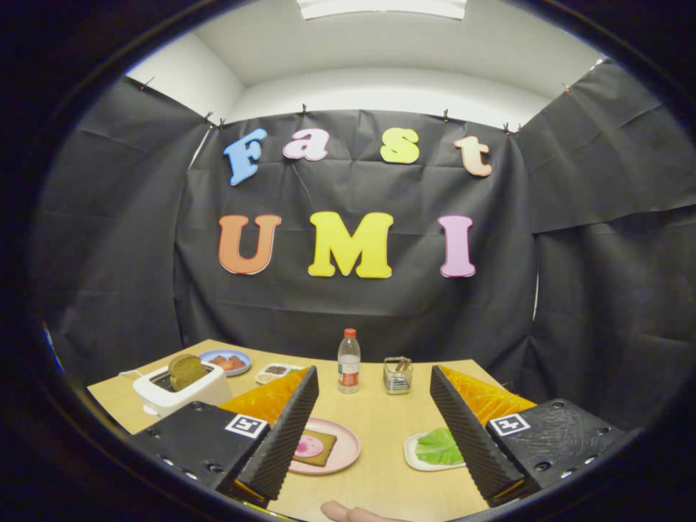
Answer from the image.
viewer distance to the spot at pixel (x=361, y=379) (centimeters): 66.9
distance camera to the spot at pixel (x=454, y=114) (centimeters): 97.8
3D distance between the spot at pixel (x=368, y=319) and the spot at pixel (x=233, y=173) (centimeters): 106.8
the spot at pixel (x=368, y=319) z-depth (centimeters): 94.7
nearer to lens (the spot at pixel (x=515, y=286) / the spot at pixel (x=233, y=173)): spot at pixel (x=515, y=286)
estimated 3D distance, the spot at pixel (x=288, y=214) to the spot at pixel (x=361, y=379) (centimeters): 81.3
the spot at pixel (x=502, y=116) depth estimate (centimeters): 93.6
